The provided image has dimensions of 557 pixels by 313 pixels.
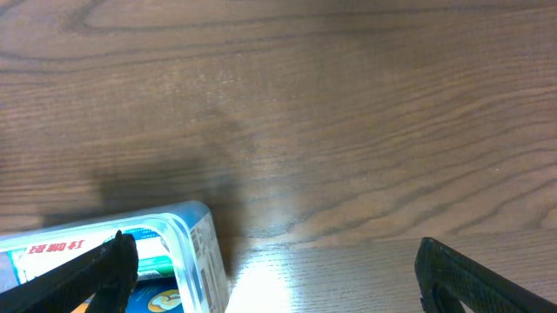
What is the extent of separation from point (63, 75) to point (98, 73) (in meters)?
0.038

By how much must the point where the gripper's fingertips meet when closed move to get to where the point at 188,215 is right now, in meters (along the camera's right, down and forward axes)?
(-0.067, 0.011, 0.122)

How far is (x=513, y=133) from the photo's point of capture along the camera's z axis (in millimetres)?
243

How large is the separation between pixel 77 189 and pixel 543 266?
443mm

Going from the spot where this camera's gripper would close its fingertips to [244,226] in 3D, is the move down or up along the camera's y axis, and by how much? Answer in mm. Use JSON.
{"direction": "down", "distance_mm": 33}

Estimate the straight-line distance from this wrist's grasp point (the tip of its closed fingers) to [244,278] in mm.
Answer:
201

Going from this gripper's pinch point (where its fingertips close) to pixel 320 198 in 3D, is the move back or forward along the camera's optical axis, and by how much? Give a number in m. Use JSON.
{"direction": "forward", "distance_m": 0.167}

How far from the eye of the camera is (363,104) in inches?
9.97

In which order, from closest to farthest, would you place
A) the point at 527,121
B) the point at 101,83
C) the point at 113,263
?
the point at 113,263 < the point at 527,121 < the point at 101,83

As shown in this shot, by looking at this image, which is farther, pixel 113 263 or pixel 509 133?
pixel 509 133

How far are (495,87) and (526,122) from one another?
0.040 m

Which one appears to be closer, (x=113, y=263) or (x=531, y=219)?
(x=113, y=263)

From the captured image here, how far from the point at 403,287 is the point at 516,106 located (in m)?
0.189

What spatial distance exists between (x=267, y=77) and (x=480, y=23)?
19.0 centimetres

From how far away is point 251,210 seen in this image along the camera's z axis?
269mm

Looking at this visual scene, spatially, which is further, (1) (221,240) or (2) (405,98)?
(1) (221,240)

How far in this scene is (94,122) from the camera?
0.278 m

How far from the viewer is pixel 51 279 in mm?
63

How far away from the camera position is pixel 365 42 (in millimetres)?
250

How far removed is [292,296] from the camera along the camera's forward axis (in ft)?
0.888

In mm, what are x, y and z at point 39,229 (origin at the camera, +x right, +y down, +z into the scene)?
(-246, 77, 291)

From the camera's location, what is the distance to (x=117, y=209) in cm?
28.2

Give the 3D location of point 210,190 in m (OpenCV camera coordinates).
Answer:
(-0.063, 0.034, 0.272)

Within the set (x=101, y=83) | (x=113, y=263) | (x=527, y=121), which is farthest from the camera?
(x=101, y=83)

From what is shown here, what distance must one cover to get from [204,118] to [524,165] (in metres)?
0.289

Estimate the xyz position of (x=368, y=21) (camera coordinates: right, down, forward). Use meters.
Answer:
(0.082, -0.119, 0.248)

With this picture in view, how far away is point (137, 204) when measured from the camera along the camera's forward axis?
279 millimetres
